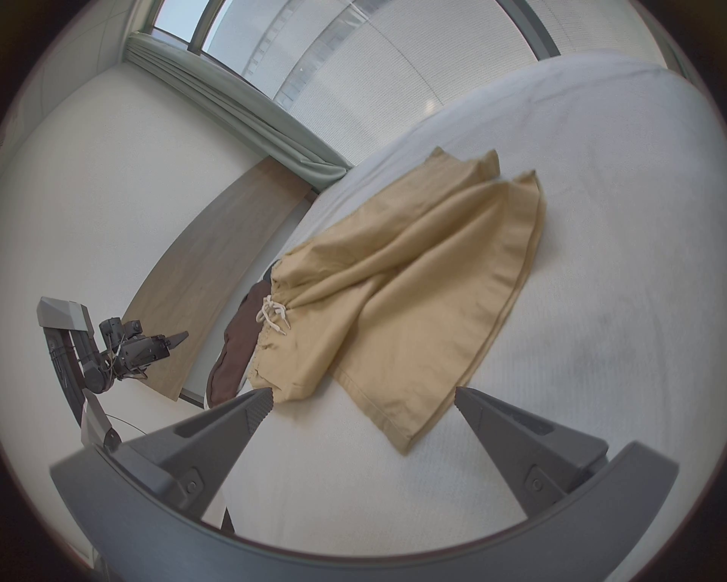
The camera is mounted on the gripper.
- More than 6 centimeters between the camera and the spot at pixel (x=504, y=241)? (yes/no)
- Yes.
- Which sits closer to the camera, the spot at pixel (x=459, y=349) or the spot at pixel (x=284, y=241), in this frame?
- The spot at pixel (x=459, y=349).
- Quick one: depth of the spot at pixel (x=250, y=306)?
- Around 49.8 centimeters.
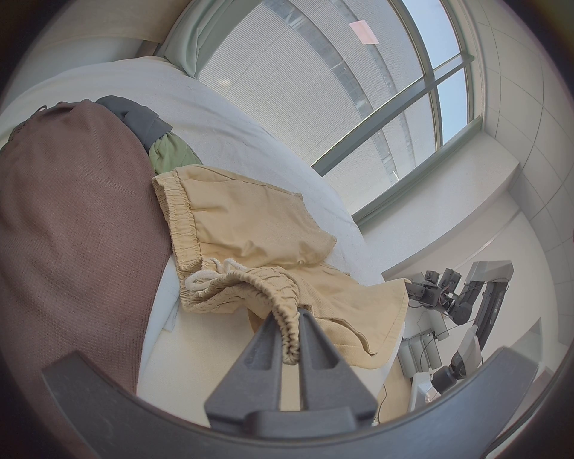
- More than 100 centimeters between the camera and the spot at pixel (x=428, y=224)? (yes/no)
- Yes.
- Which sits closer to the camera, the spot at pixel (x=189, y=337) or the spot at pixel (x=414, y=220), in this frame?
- The spot at pixel (x=189, y=337).
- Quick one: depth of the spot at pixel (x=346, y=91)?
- Around 95.8 centimeters.
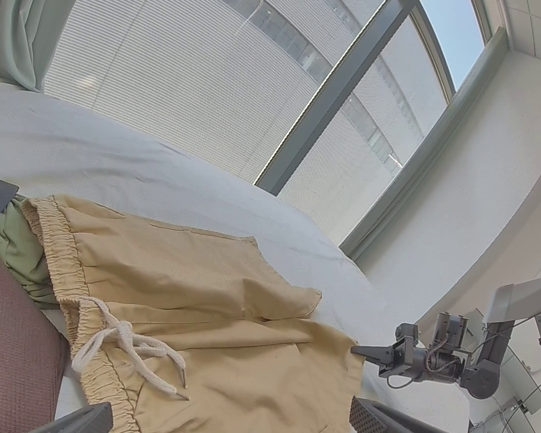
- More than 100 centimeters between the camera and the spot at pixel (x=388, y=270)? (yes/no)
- Yes.
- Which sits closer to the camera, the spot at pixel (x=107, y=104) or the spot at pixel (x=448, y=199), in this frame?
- The spot at pixel (x=107, y=104).
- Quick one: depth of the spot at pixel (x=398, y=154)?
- Around 205.7 centimeters.
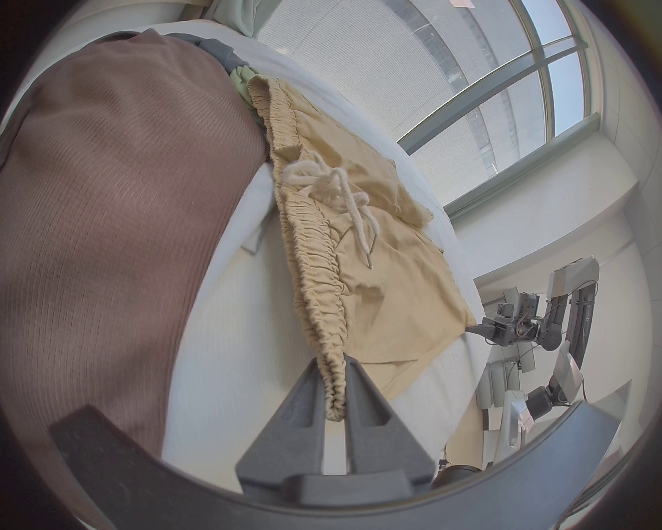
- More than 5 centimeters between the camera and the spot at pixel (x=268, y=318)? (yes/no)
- Yes.
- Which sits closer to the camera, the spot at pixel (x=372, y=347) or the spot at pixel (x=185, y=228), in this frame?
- The spot at pixel (x=185, y=228).
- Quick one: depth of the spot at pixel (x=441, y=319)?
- Around 26.5 centimeters.
